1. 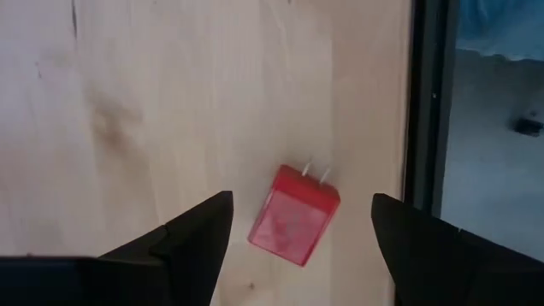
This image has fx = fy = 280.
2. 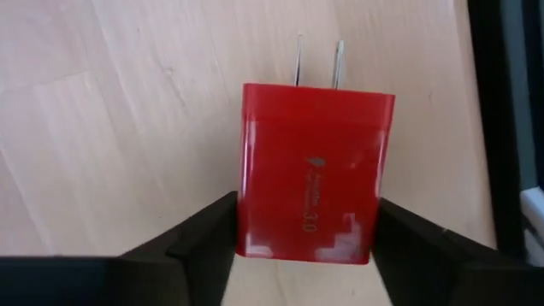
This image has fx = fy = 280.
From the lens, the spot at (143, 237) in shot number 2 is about 11.9 centimeters away.
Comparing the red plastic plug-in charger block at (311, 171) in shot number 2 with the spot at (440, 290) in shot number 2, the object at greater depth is the red plastic plug-in charger block at (311, 171) in shot number 2.
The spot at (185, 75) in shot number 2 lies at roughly 10.9 centimeters from the camera.
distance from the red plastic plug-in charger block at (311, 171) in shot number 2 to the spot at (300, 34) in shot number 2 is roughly 5.6 centimeters
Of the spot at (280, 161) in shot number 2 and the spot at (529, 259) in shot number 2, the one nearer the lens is the spot at (280, 161) in shot number 2.
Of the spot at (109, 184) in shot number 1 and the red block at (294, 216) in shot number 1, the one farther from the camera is the spot at (109, 184) in shot number 1.
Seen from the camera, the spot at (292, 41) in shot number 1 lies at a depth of 19.2 centimeters.
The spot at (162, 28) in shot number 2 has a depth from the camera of 10.6 centimeters.
